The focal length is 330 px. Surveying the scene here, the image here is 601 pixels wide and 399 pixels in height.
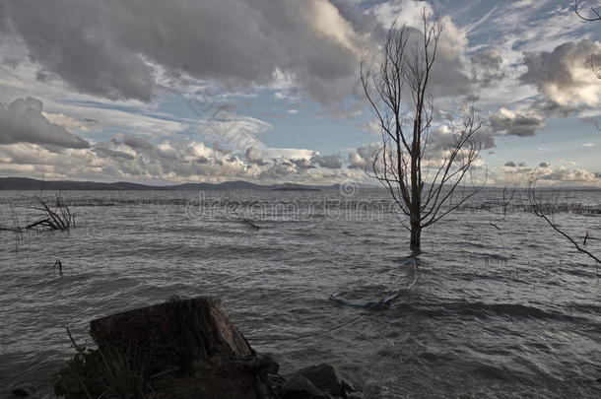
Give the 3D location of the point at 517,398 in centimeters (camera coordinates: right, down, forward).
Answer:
(303, 277, 458)

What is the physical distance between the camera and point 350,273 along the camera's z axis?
39.6 feet

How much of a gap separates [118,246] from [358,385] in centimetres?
1634

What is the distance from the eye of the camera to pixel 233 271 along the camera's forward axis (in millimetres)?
12242

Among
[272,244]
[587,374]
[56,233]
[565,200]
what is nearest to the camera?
[587,374]

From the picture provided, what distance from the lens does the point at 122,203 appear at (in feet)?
203

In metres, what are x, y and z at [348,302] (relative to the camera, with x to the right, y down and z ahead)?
(1.23, 2.67, 8.48)

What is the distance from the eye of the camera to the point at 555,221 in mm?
30938

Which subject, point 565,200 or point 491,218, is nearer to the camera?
point 491,218

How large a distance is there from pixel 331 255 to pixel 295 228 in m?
11.0

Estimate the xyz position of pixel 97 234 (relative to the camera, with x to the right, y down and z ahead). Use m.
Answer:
(-13.43, 2.34, 21.72)

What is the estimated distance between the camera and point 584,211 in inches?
1699

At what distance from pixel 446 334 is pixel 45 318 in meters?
8.99

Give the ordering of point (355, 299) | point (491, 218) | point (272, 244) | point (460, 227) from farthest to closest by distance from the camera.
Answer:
1. point (491, 218)
2. point (460, 227)
3. point (272, 244)
4. point (355, 299)

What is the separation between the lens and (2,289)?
10.0 meters

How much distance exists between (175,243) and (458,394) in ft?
54.3

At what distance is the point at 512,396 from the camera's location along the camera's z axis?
15.2ft

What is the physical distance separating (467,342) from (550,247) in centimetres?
1462

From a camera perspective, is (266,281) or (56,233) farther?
(56,233)

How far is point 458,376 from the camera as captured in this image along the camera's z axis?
5.13m

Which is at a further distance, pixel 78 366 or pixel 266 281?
pixel 266 281

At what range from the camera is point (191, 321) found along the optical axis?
404cm

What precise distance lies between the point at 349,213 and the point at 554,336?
3648 centimetres
